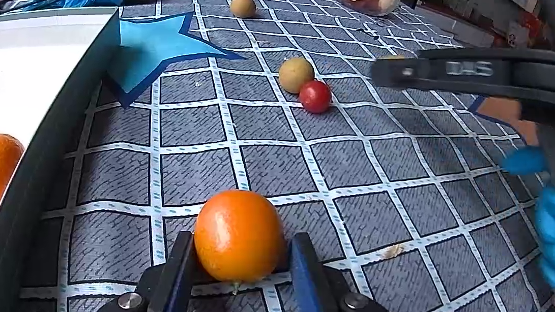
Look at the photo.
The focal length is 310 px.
Checking: how far is the small red fruit at (316, 95) from my camera right now? Tell me briefly.
Close to 7.8 inches.
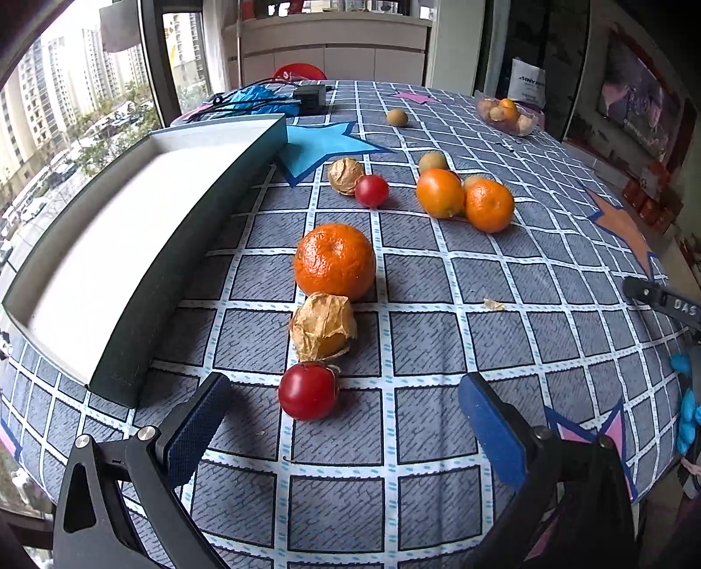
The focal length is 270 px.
Checking: how far is the mandarin at (334, 259) from my camera right now? Tell me briefly.
Close to 4.5 inches.
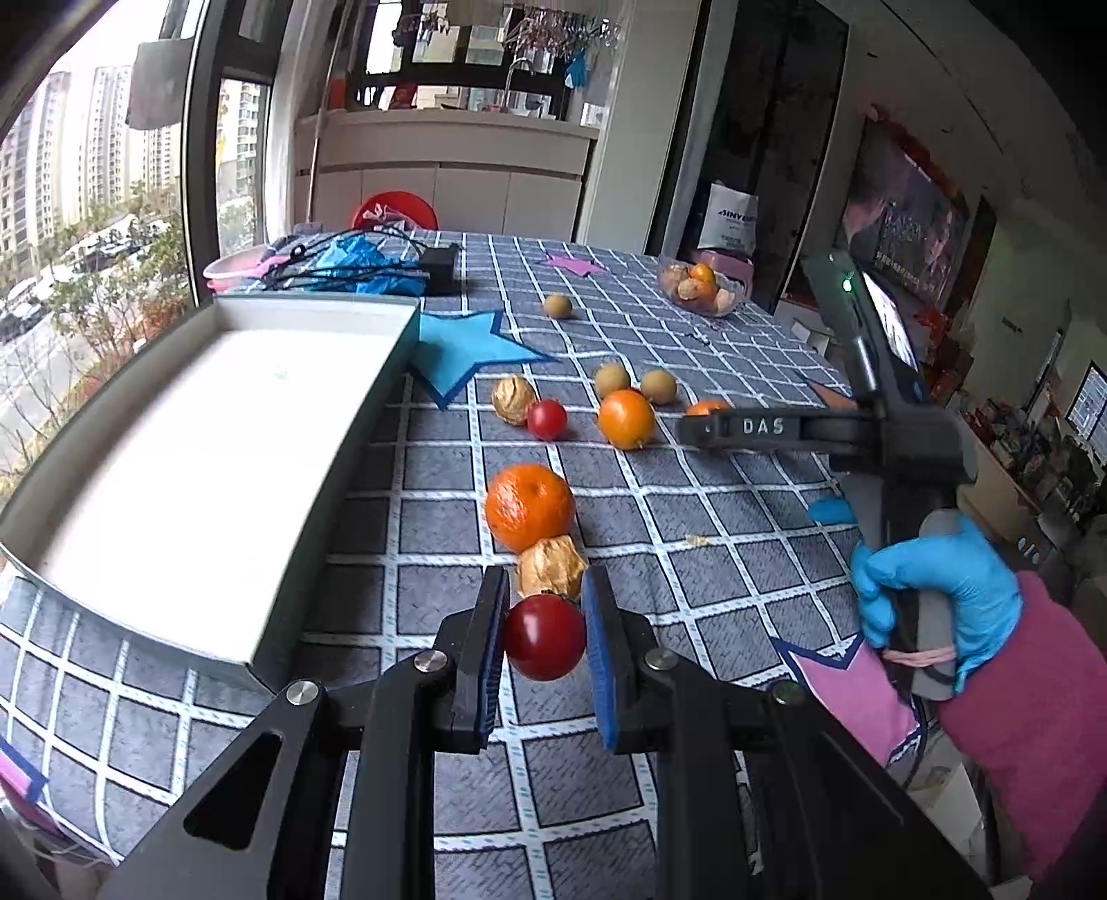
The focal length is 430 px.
Checking: how far is the mandarin at (528, 504) from my camera right now? Tell me briefly.
Close to 6.8 inches.
